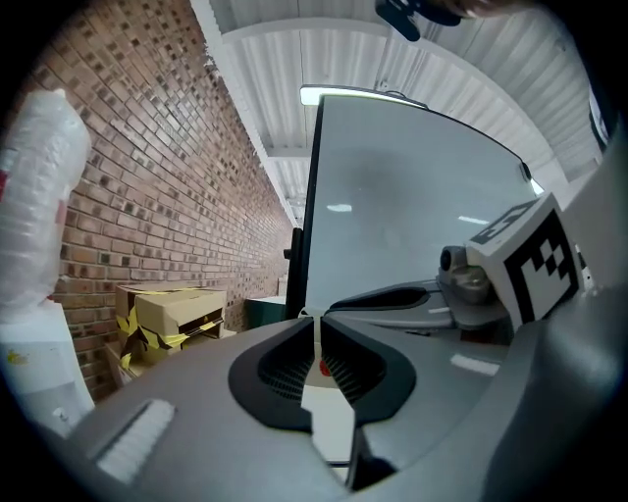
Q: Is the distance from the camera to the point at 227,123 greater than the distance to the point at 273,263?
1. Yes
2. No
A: 2
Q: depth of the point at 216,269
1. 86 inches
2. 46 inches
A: 2
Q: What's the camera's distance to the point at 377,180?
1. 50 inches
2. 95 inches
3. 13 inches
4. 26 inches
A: 3
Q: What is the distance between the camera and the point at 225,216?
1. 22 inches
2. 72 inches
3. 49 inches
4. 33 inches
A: 3
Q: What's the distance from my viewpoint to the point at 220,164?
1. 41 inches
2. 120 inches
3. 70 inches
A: 1
